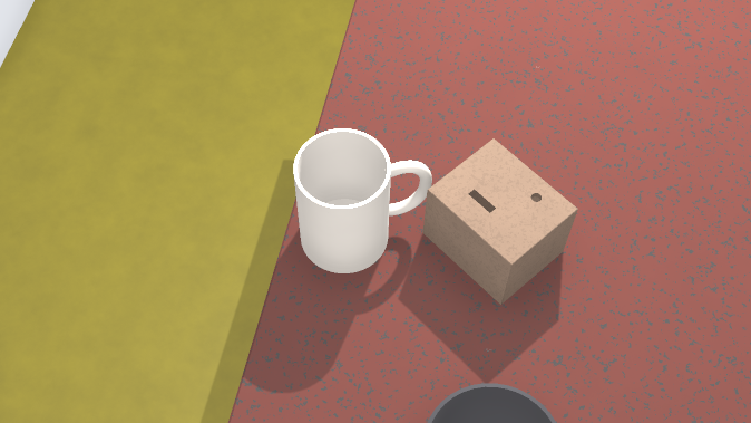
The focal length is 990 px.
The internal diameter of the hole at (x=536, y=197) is 0.8 cm.
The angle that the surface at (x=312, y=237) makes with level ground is 90°.
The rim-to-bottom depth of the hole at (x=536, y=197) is 0.5 cm.
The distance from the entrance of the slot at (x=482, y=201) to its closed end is 1.2 cm.
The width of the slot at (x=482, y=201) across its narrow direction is 0.7 cm.
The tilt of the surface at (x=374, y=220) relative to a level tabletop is 90°.
